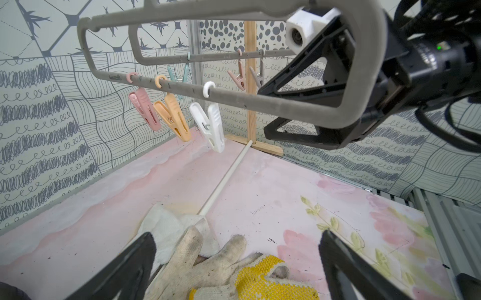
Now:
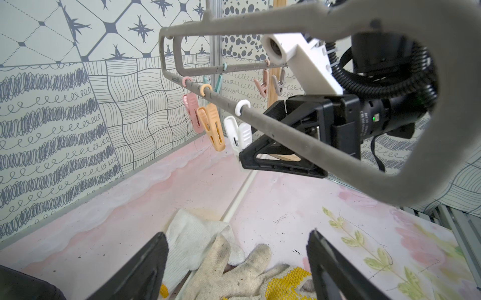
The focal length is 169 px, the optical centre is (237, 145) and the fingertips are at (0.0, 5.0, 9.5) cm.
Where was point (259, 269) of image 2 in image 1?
[232, 259]
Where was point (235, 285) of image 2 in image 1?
[205, 275]
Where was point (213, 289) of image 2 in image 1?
[181, 281]
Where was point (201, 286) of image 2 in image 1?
[171, 278]
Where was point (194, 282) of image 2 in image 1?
[164, 275]
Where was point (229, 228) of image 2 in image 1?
[204, 221]
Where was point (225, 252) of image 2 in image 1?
[196, 244]
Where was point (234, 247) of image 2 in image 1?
[208, 239]
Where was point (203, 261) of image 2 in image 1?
[173, 254]
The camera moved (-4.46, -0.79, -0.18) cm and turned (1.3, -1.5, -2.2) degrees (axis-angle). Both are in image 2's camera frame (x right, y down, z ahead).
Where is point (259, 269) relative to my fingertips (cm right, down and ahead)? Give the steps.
In image 1: (232, 259)
Lens distortion: small
With the camera's turn undone = (232, 259) rotated by (-1.3, 1.5, 2.2) degrees = (232, 264)
Shift in x = 232 - 259 = -27 px
Pixels from centre = 232 - 237 = -5 px
Depth = (focal length * move right - pixels from centre * move ahead) / shift = (169 * (-4.46) - (-5) * (-0.18)) / (-27) = (-753.74 - 0.9) / (-27) = -754.64 / (-27) = 27.9 cm
Right of the camera ≈ 3.7 cm
Down from the camera ≈ 19.2 cm
From the fingertips = (right, down, depth) - fingertips = (3.7, 19.2, 27.9) - (0.0, 5.0, 9.5) = (3.7, 14.2, 18.4) cm
Would closing now pinch that exact spot? no
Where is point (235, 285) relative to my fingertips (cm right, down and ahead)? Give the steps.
In image 1: (205, 275)
Lens distortion: small
With the camera's turn undone = (205, 275) rotated by (-1.3, 1.5, 2.2) degrees = (204, 279)
Shift in x = 204 - 235 = -31 px
Pixels from centre = 204 - 237 = -33 px
Depth = (focal length * move right - pixels from centre * move ahead) / shift = (169 * (-4.46) - (-33) * (-0.18)) / (-31) = (-753.74 - 5.94) / (-31) = -759.68 / (-31) = 24.5 cm
Right of the camera ≈ -0.3 cm
Down from the camera ≈ 19.0 cm
From the fingertips = (right, down, depth) - fingertips = (-0.3, 19.0, 24.5) - (0.0, 5.0, 9.5) = (-0.3, 14.0, 15.0) cm
Would closing now pinch that exact spot? no
